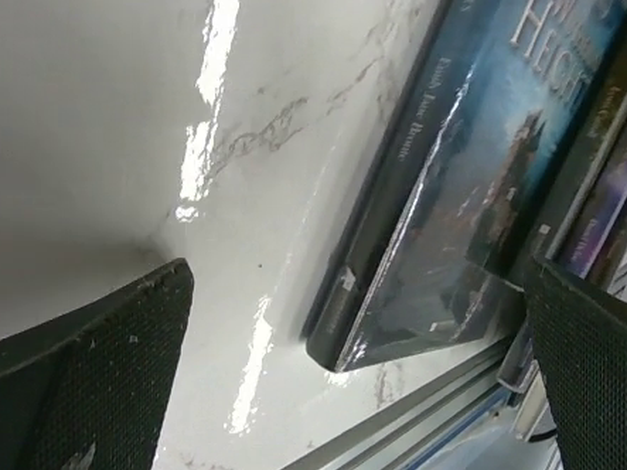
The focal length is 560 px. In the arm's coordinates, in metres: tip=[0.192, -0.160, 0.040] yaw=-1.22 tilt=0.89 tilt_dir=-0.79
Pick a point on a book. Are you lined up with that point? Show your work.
Book: at (561, 4)
Spot straight below the gripper: (263, 215)
Offset right in the picture ≈ 0.136 m
Offset up in the picture ≈ 0.044 m
Picture right, in the arm's axes = (cos(yaw), sin(yaw)) = (cos(-1.22), sin(-1.22)) = (0.344, -0.939)
Picture up, in the arm's axes = (-sin(yaw), cos(yaw)) = (0.939, 0.344)
Move = offset right × picture right + offset up × picture up = 0.136 × (0.344, -0.939) + 0.044 × (0.939, 0.344) = (0.088, -0.113) m
Goal = tip + move = (0.192, -0.160) + (0.088, -0.113) = (0.280, -0.273) m
Length of the move = √(0.088² + (-0.113)²) = 0.143 m
Lined up (within 0.02 m)? 0.143 ≥ 0.02, so no
